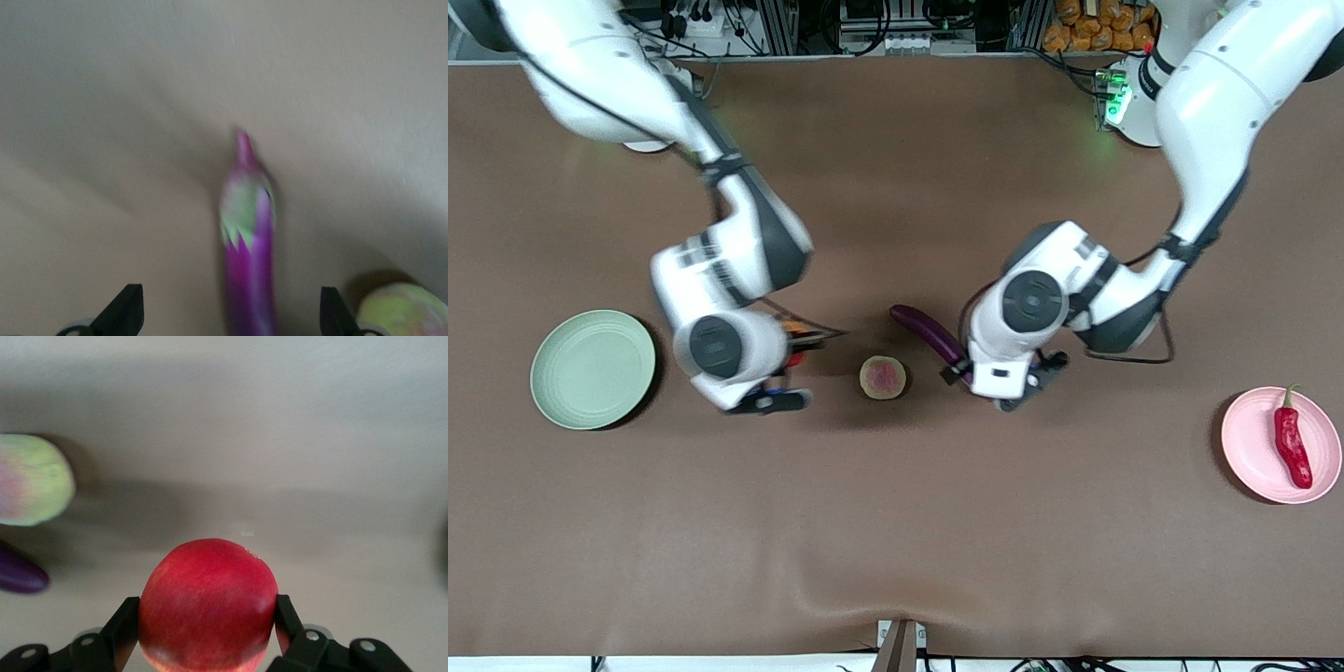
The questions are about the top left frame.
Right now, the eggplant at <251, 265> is 1.9 in from the gripper tips.
